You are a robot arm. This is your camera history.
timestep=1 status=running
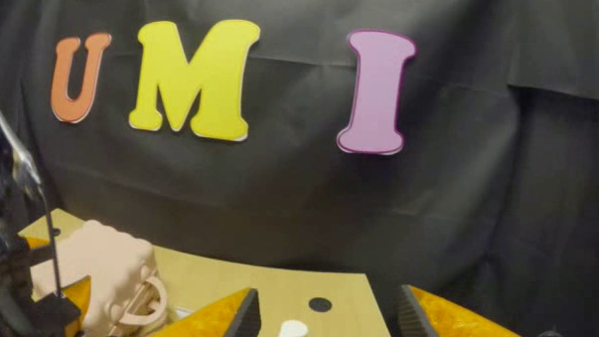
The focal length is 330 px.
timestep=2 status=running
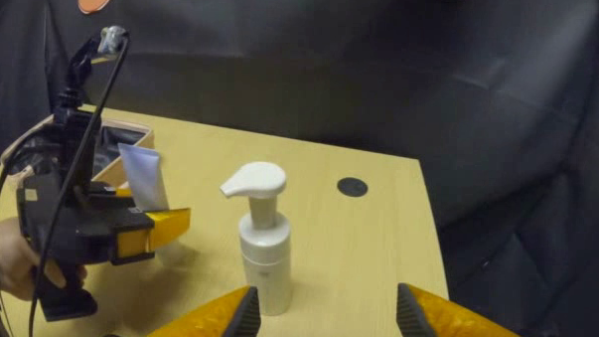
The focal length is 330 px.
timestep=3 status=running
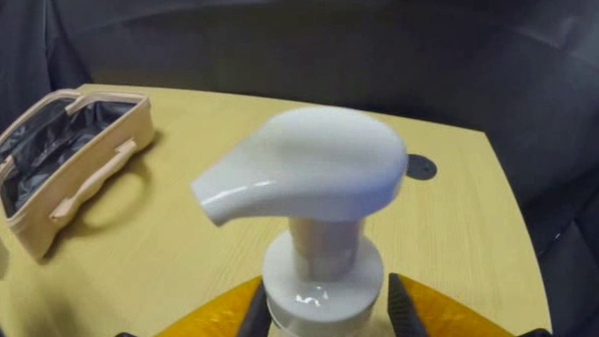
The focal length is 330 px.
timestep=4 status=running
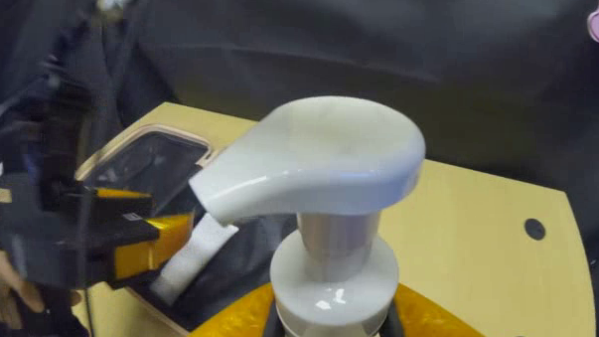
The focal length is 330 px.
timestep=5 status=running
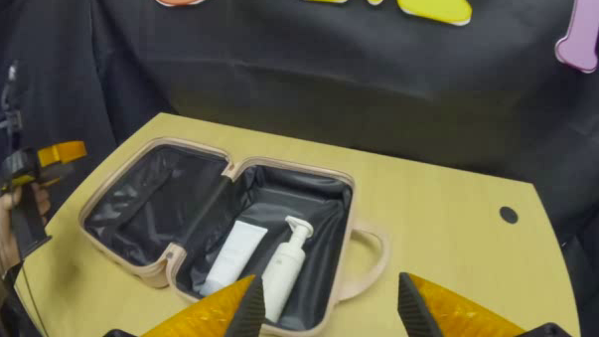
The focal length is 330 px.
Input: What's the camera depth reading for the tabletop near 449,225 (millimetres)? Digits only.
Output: 540
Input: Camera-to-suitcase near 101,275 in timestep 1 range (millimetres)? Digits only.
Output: 452
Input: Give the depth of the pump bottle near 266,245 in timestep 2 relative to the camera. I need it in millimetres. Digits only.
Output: 247
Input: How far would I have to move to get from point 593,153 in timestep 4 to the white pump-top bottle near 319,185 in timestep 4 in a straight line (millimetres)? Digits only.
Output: 712
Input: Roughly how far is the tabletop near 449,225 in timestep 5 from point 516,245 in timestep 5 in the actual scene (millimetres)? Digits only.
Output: 160
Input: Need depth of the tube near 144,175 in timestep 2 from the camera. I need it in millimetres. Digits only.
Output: 269
